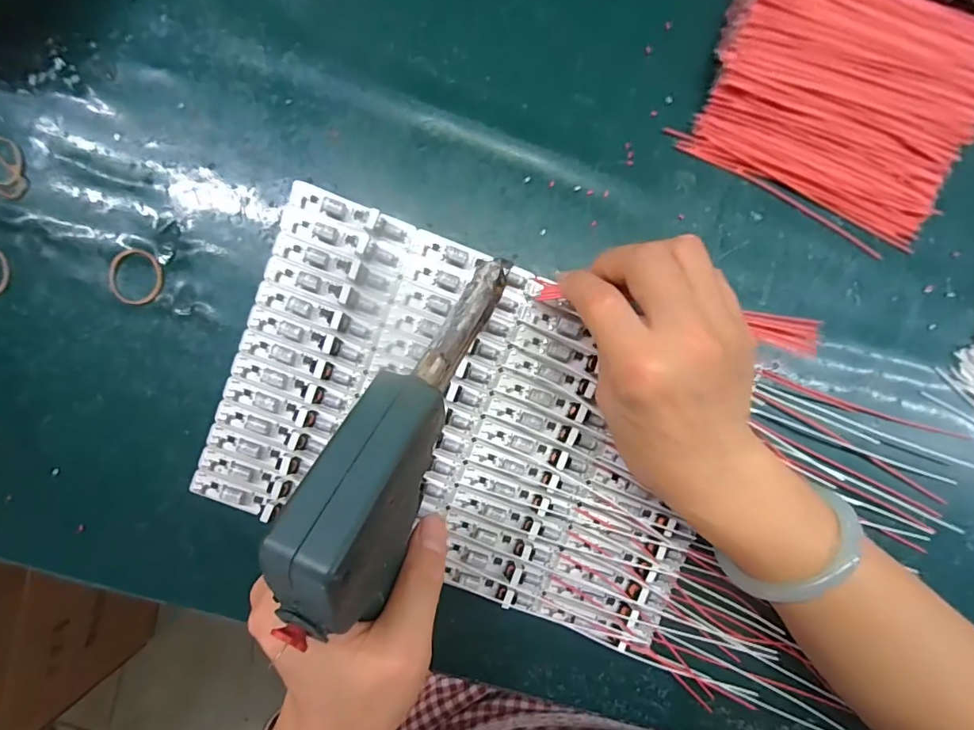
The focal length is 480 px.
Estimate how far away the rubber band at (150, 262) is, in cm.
27.9
